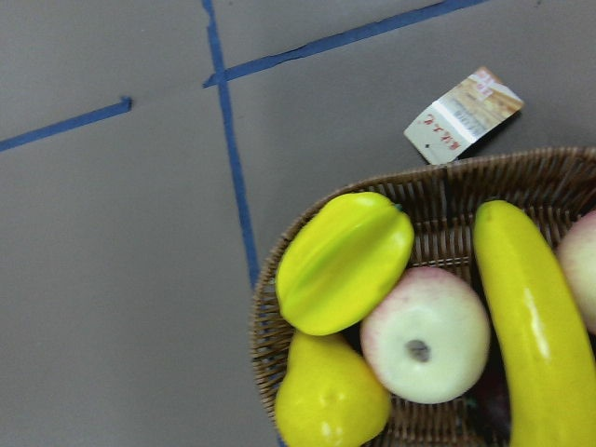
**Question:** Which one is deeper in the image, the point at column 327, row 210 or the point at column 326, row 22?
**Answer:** point at column 326, row 22

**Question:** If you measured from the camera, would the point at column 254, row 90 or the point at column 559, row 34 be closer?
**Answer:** point at column 559, row 34

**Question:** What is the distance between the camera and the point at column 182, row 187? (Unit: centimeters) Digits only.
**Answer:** 37.4

